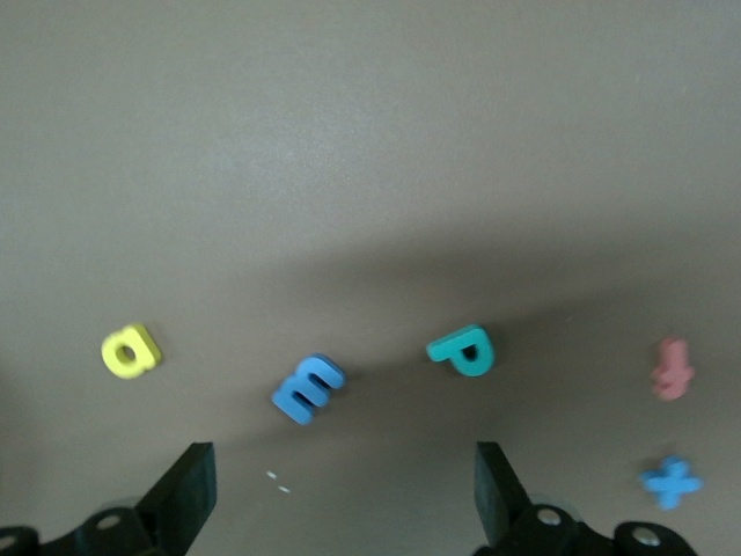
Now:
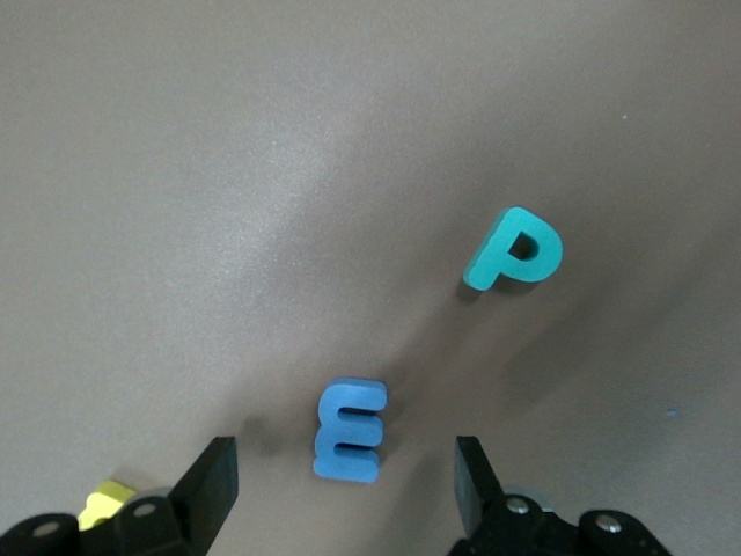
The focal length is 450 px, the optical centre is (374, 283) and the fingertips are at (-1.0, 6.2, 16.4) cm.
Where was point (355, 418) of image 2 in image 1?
[316, 384]
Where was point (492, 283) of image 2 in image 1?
[441, 360]
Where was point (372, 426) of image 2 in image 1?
[322, 394]
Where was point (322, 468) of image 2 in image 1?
[277, 398]
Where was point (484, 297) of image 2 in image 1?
[431, 364]
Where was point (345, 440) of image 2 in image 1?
[301, 392]
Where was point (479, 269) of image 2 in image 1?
[438, 348]
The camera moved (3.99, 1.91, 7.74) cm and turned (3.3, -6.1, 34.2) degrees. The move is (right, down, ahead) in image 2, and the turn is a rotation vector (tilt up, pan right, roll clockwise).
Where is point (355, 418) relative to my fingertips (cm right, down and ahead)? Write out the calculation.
In image 1: (316, 384)
Lens distortion: small
Corrected for the turn = (316, 384) rotated by (-3.3, 6.1, -34.2) degrees = (436, 412)
Disparity in x = 436 - 355 = 81 px
Pixels from centre = 436 - 374 = 62 px
Depth = (focal length * move right - pixels from centre * move ahead) / disparity = (450 * 3.99 - 62 * 7.74) / 81 = (1795.5 - 479.88) / 81 = 1315.62 / 81 = 16.2 cm
Right of the camera = (x - centre x) * depth / focal length = (355 - 374) * 16.2 / 450 = -0.7 cm
Down from the camera = (y - centre y) * depth / focal length = (418 - 283) * 16.2 / 450 = 4.9 cm
From the fingertips = (right, down, depth) - fingertips = (-0.7, 4.9, 16.2) - (-1.0, 6.2, 16.4) = (0.3, -1.3, -0.2) cm
Between the fingers? maybe
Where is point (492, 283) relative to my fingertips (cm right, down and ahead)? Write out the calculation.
In image 1: (441, 360)
Lens distortion: small
Corrected for the turn = (441, 360) rotated by (-3.3, 6.1, -34.2) degrees = (530, 321)
Disparity in x = 530 - 492 = 38 px
Pixels from centre = 530 - 374 = 156 px
Depth = (focal length * move right - pixels from centre * move ahead) / disparity = (450 * 3.99 - 156 * 7.74) / 38 = (1795.5 - 1207.44) / 38 = 588.06 / 38 = 15.5 cm
Right of the camera = (x - centre x) * depth / focal length = (492 - 374) * 15.5 / 450 = 4.1 cm
Down from the camera = (y - centre y) * depth / focal length = (283 - 283) * 15.5 / 450 = 0.0 cm
From the fingertips = (right, down, depth) - fingertips = (4.1, 0.0, 15.5) - (-1.0, 6.2, 16.4) = (5.1, -6.2, -0.9) cm
Between the fingers? no
